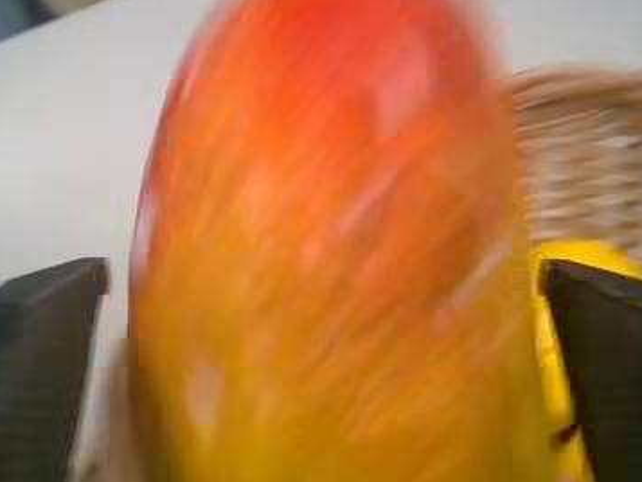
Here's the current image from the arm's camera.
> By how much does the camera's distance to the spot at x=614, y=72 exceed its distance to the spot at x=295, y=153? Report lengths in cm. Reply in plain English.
11.2 centimetres.
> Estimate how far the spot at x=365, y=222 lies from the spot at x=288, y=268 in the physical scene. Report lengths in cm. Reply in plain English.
Roughly 1.0 centimetres in a straight line.
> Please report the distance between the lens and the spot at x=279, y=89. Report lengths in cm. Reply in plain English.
The camera is 8.5 centimetres from the spot at x=279, y=89.
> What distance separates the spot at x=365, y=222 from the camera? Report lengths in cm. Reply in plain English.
About 7.9 centimetres from the camera.
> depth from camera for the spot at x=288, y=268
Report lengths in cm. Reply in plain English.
I'd say 7.7 centimetres.
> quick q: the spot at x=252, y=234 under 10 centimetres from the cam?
yep
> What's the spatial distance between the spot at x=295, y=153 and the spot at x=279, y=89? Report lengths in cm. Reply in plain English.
approx 0.9 centimetres
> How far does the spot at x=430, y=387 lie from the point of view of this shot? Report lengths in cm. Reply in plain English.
Maybe 7.8 centimetres.
